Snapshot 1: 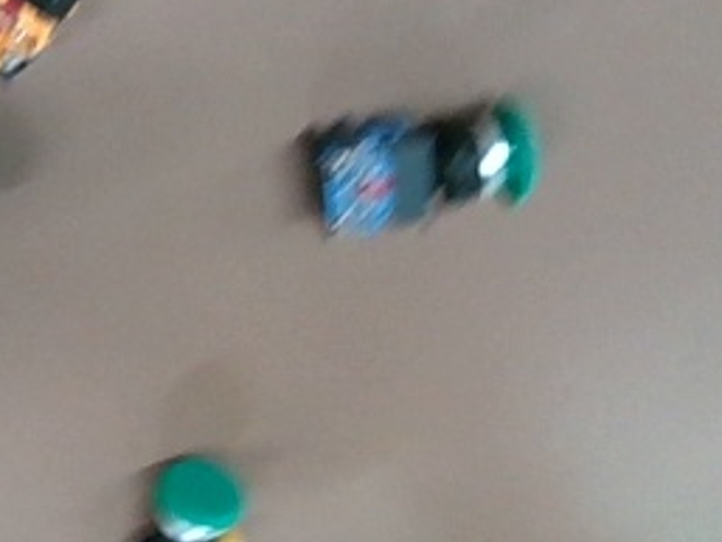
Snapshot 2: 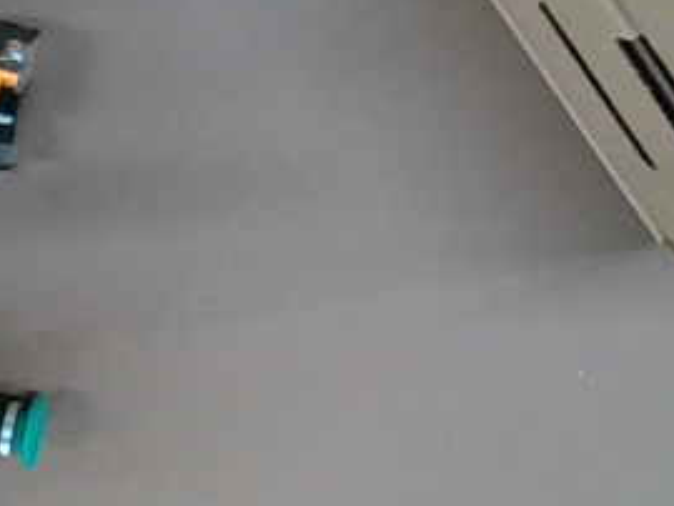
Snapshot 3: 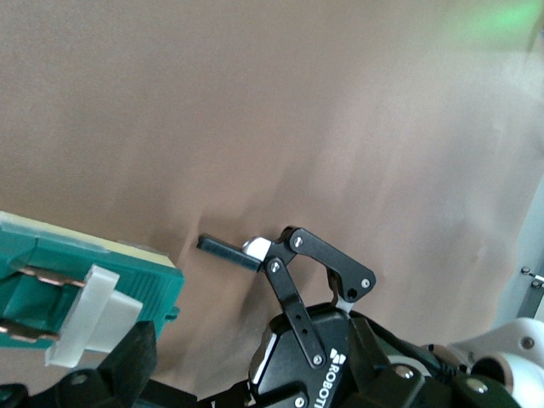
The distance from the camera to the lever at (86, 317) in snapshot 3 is 5.1 inches.
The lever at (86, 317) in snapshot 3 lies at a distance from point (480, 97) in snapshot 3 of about 15.9 inches.
